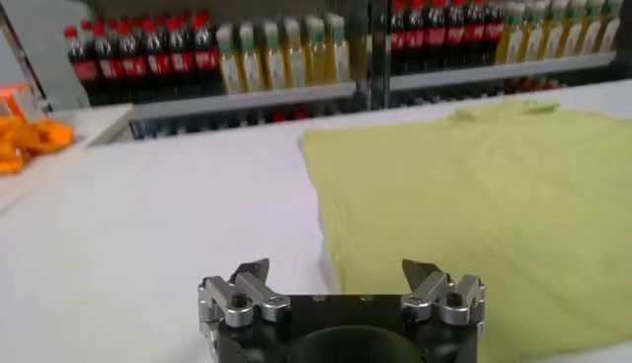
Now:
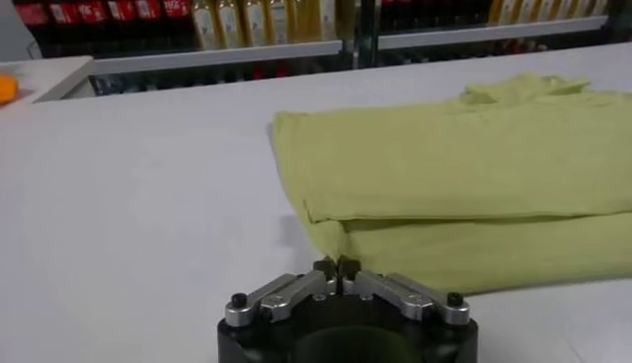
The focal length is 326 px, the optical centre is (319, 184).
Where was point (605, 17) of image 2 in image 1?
[614, 53]
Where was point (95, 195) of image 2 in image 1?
[136, 225]
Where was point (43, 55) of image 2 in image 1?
[91, 104]
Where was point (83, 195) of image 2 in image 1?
[126, 225]
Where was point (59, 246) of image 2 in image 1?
[107, 266]
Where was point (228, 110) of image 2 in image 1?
[250, 151]
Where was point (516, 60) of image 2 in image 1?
[517, 98]
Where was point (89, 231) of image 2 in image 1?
[131, 254]
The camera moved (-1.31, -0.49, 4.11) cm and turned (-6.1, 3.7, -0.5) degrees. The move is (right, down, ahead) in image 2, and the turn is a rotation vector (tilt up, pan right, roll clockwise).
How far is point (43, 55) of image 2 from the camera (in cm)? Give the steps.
Same point in image 1: (91, 104)
Lens distortion: small
With the camera's turn undone = (91, 104) rotated by (6.1, -3.7, 0.5) degrees = (50, 59)
Disparity in x = 50 − 43 = 7 px, too small to triangulate
Depth by eye ≈ 87.1 cm
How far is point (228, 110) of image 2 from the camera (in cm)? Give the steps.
Same point in image 1: (250, 151)
Lens distortion: small
With the camera's turn undone = (250, 151) rotated by (6.1, -3.7, 0.5) degrees = (227, 114)
Disparity in y = 114 − 110 = 4 px, too small to triangulate
Depth by eye ≈ 42.9 cm
